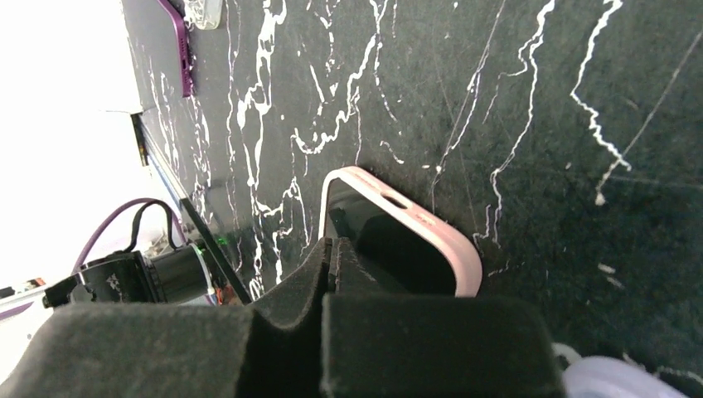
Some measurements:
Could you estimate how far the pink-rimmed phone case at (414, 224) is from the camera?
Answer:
The depth is 4.7 in.
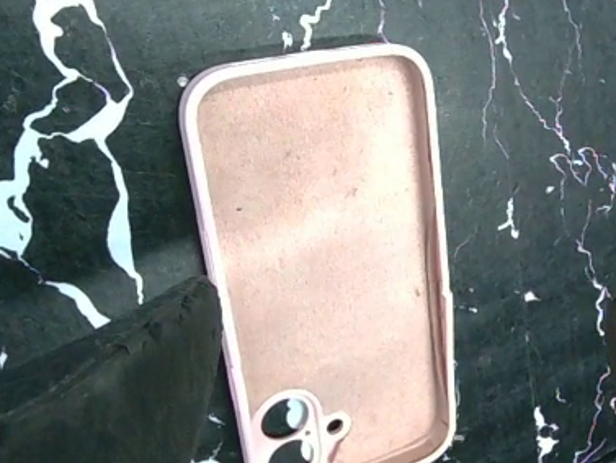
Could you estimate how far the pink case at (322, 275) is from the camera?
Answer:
The depth is 9.1 in.
